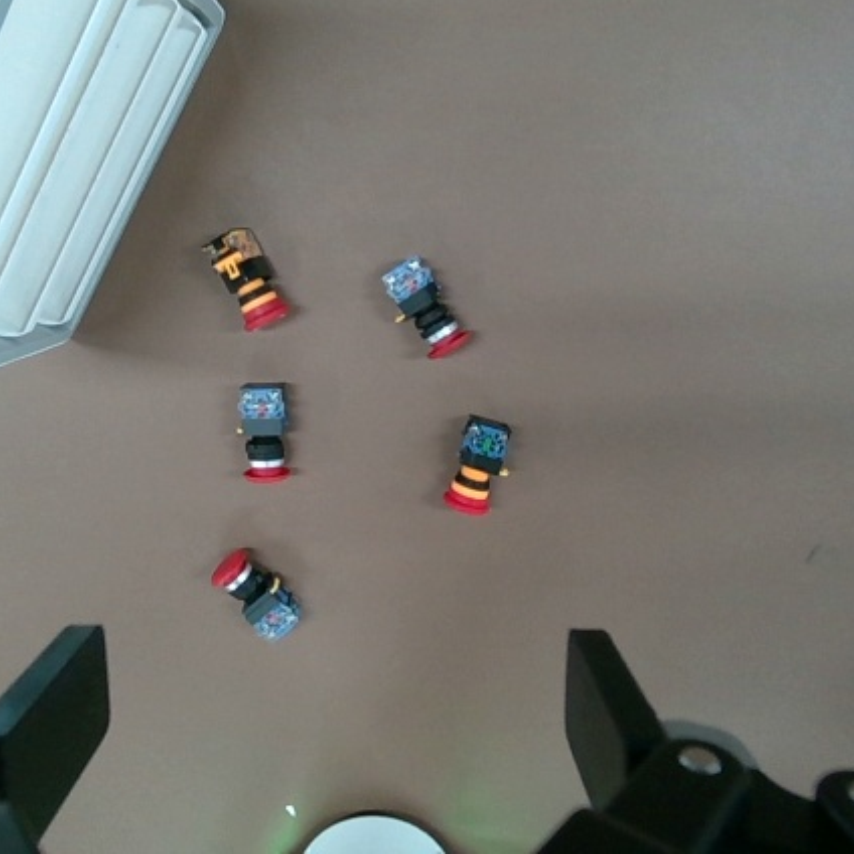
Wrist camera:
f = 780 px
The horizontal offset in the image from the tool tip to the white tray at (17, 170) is 18.0 cm left.
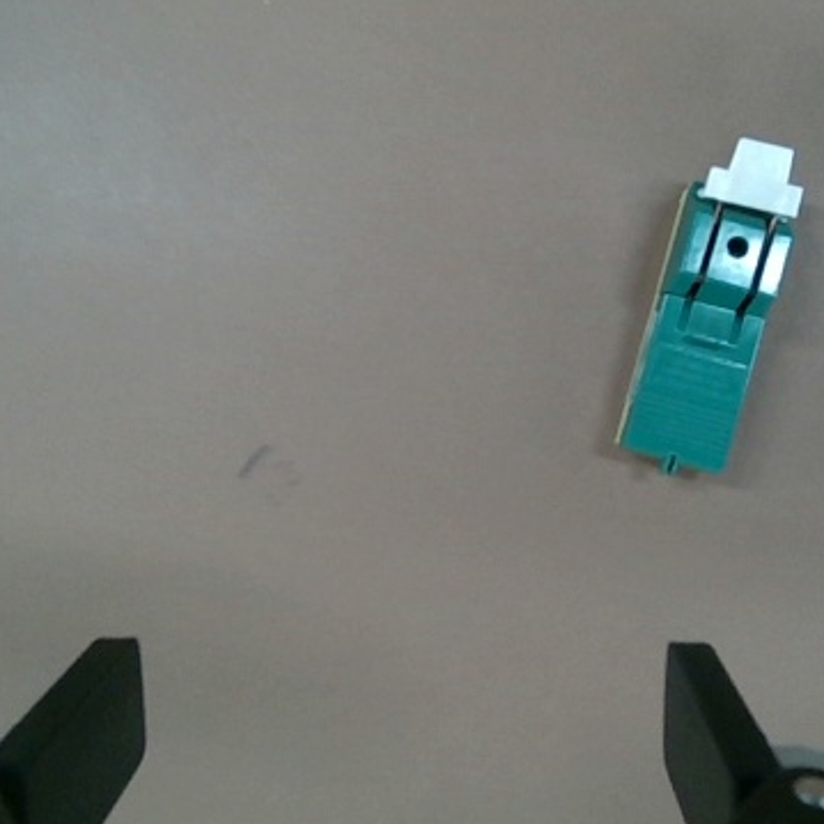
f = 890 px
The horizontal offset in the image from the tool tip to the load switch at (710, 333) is 11.4 cm right.
